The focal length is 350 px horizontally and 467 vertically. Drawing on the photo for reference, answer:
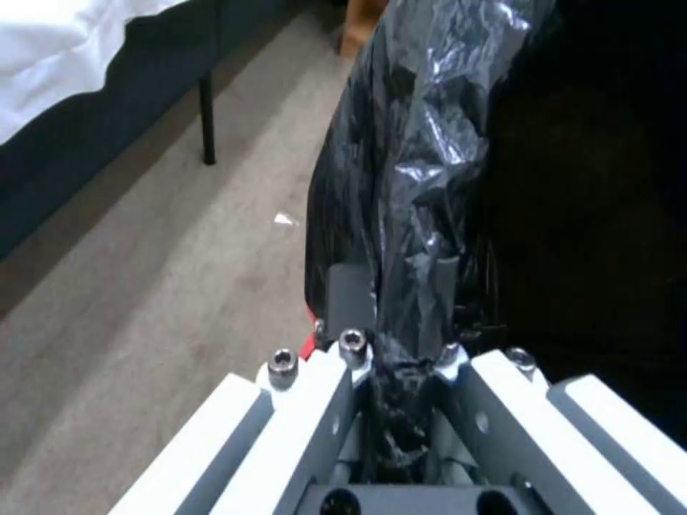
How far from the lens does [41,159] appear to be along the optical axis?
0.354 meters

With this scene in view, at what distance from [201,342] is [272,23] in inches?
37.06

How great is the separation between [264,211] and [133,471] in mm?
417

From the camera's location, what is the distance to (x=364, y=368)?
0.306 feet

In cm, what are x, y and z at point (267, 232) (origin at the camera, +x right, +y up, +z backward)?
(-15.0, 3.5, -71.2)

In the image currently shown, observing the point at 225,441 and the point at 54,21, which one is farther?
the point at 54,21

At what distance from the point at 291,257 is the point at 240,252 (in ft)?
0.325

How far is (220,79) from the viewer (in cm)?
94.7

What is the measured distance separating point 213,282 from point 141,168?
265 millimetres

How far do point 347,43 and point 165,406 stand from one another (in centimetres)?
99.6

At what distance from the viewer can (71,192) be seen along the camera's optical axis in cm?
41.0

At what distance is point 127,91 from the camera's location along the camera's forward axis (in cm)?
43.8

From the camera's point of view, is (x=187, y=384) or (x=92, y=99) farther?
(x=187, y=384)

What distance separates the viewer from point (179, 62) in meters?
0.529

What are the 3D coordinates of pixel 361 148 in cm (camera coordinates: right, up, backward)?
(0.7, 2.8, -12.0)

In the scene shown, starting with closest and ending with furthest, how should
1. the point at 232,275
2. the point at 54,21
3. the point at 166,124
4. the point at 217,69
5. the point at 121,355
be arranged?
the point at 54,21 < the point at 121,355 < the point at 232,275 < the point at 166,124 < the point at 217,69

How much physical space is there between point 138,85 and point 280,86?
581mm

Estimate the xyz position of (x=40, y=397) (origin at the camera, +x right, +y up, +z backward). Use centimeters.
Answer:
(-40.8, -14.6, -46.9)

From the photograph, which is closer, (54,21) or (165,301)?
(54,21)

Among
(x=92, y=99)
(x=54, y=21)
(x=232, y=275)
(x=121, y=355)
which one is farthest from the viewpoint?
(x=232, y=275)

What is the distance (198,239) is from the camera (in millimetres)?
662

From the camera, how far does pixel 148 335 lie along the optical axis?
0.547m

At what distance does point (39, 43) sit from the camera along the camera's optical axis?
261 mm
